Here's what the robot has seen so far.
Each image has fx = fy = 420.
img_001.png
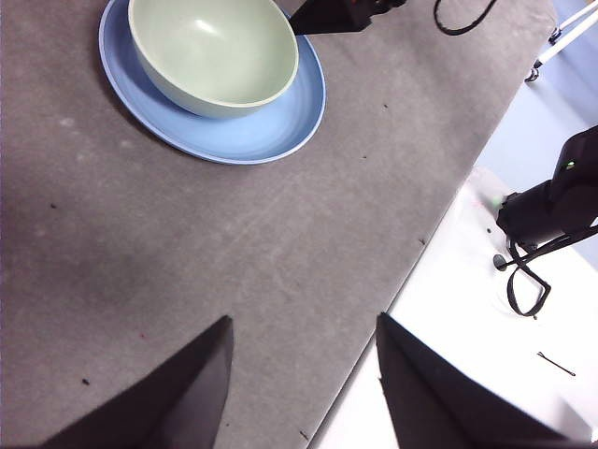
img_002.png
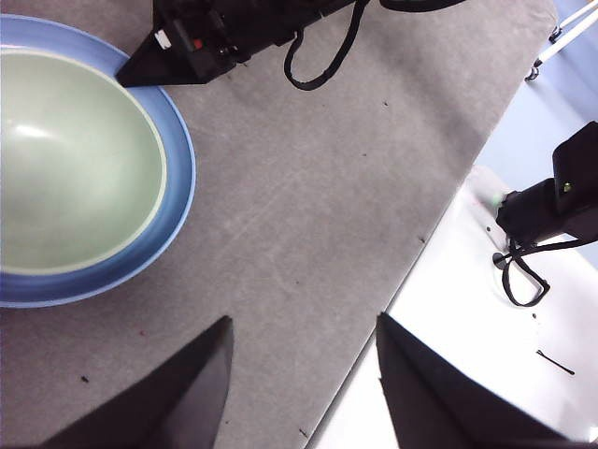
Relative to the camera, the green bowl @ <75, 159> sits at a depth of 30.4 cm.
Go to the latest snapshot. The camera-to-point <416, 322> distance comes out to 40.3 cm.
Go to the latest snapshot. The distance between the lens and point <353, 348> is 36.5 cm.
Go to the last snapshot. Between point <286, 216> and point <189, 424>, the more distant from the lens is point <286, 216>.
